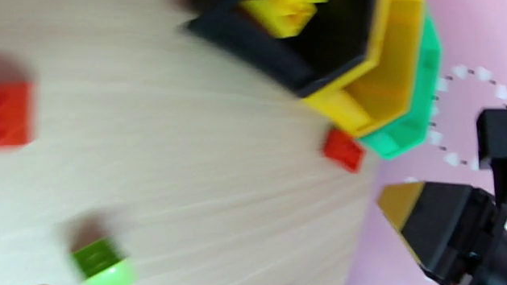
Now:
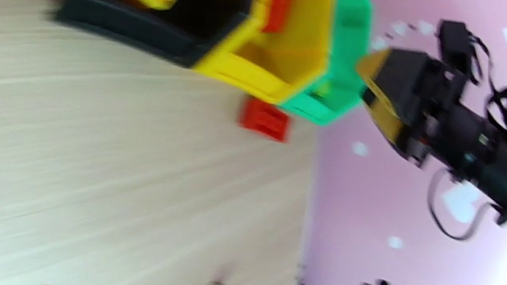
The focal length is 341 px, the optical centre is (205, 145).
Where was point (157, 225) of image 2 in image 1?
[239, 246]
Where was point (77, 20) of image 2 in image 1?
[214, 37]
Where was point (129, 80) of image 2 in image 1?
[239, 101]
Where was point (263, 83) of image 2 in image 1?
[354, 118]
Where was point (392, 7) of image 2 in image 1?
[457, 51]
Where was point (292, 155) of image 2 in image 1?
[355, 186]
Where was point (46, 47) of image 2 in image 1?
[166, 58]
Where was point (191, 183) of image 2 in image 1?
[274, 208]
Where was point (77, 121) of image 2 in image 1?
[187, 138]
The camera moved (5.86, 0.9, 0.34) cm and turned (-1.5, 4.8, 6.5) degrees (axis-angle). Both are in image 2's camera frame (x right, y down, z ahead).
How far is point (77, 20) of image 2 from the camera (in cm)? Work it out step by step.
Match in image 1: (214, 37)
Lens distortion: too large to triangulate
Depth by eye ≈ 18.2 cm
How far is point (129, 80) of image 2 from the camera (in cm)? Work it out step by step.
Match in image 1: (239, 101)
Lens distortion: small
Without the rotation = (239, 101) rotated by (1.5, -4.8, -6.5) degrees = (205, 90)
Shift in x = 205 - 129 = 76 px
Pixels from centre = 205 - 205 = 0 px
Depth = (focal length · move right - pixels from centre · move ahead) / shift = (341 · 5.86 - 0 · 0.34) / 76 = (1998.26 - 0) / 76 = 1998.26 / 76 = 26.3 cm
